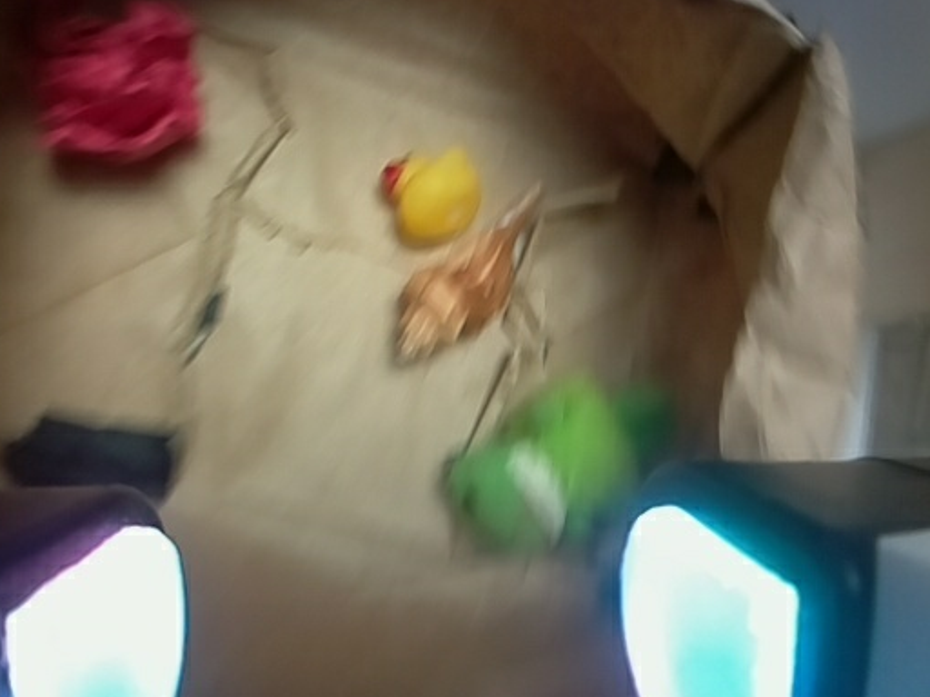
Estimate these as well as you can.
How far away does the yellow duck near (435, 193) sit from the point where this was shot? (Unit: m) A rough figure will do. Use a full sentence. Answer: The yellow duck near (435, 193) has a depth from the camera of 0.22 metres.
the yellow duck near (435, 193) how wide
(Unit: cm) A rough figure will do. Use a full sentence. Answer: A gripper closing on the yellow duck near (435, 193) needs an opening of about 3 centimetres.
